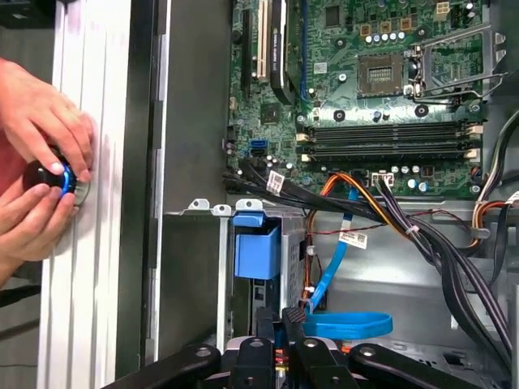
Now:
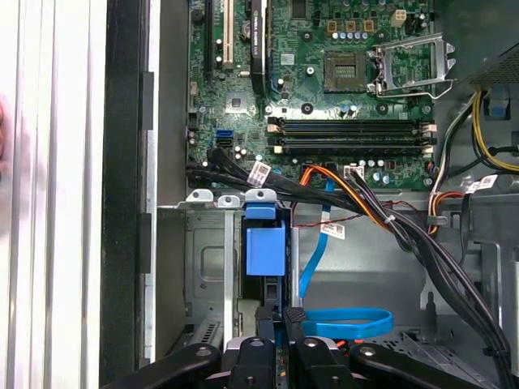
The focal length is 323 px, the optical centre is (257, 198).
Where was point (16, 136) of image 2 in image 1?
[100, 151]
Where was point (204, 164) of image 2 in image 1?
[239, 172]
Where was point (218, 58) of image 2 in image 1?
[253, 74]
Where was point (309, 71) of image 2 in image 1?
[341, 78]
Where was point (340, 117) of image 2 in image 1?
[375, 122]
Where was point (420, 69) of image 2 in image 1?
[468, 64]
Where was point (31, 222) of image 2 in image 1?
[108, 221]
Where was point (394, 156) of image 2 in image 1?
[434, 162]
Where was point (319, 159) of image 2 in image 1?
[351, 166]
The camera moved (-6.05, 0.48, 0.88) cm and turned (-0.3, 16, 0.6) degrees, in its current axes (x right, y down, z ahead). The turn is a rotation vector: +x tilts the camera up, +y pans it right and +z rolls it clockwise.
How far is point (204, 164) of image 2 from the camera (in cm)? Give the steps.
Match in image 1: (239, 172)
Lens distortion: small
Corrected for the turn = (239, 172) rotated by (0.3, -16, -0.6) degrees = (144, 169)
Parallax in x = 144 - 204 = -60 px
Pixels from centre = 144 - 257 = -113 px
Depth = (focal length * move right - pixels from centre * move ahead) / parallax = (323 * (-6.05) - (-113) * 0.88) / (-60) = (-1954.15 - (-99.44)) / (-60) = -1854.71 / (-60) = 30.9 cm
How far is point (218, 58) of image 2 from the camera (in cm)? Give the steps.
Match in image 1: (253, 74)
Lens distortion: small
Corrected for the turn = (253, 74) rotated by (0.3, -16, -0.6) degrees = (159, 67)
Parallax in x = 159 - 218 = -59 px
Pixels from centre = 159 - 257 = -98 px
Depth = (focal length * move right - pixels from centre * move ahead) / parallax = (323 * (-6.05) - (-98) * 0.88) / (-59) = (-1954.15 - (-86.24)) / (-59) = -1867.91 / (-59) = 31.7 cm
